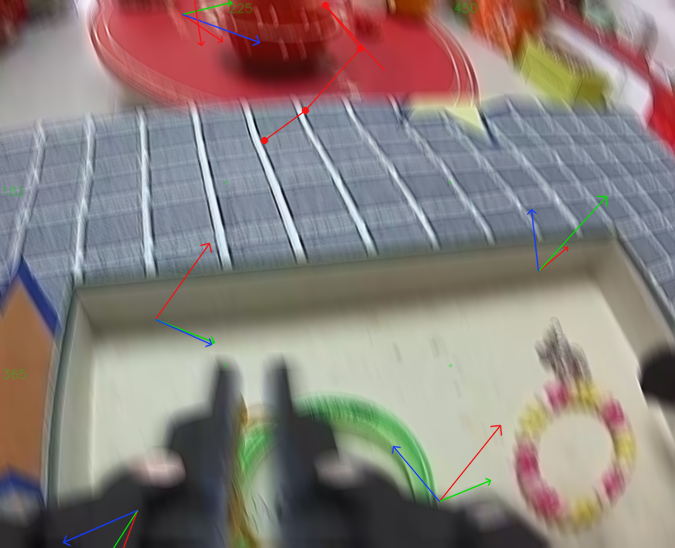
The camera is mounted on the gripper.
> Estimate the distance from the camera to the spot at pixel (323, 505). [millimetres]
77
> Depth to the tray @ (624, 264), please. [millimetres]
238
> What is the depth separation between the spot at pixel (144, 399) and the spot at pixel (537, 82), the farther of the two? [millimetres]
1572
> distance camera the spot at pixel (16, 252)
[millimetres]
216
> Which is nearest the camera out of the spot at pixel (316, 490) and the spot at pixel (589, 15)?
spot at pixel (316, 490)
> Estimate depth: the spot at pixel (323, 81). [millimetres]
621
